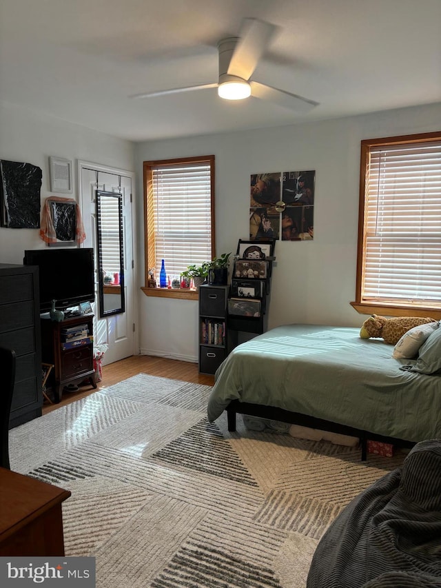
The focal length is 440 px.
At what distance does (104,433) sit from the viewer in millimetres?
3297

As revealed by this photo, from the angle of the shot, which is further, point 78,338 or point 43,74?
point 78,338

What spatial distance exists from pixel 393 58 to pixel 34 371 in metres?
3.39

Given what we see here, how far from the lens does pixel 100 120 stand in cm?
423

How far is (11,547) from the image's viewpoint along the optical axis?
43.5 inches

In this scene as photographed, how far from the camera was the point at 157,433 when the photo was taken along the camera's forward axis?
3.31 metres

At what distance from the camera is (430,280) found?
13.0ft

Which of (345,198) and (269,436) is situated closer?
(269,436)

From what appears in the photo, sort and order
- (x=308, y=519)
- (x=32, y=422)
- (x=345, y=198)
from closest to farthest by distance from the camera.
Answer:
(x=308, y=519) < (x=32, y=422) < (x=345, y=198)

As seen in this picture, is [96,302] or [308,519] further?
[96,302]

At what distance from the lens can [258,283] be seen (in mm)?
4488

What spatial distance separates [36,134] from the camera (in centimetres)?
398

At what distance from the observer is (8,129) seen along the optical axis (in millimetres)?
3736

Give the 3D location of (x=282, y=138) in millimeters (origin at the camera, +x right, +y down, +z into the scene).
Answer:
(625, -1578, 4469)

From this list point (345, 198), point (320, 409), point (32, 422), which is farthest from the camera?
point (345, 198)

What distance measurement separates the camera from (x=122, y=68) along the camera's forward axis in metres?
2.93

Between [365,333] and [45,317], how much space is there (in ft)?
9.21

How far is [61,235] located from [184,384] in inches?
74.4

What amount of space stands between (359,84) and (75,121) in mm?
2658

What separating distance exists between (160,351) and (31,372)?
2113 mm

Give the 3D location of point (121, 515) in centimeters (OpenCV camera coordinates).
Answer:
(-52, 117, 233)

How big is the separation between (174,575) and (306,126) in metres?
3.90

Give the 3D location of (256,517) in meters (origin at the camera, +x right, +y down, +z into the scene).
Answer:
(0.19, 1.18, 2.33)
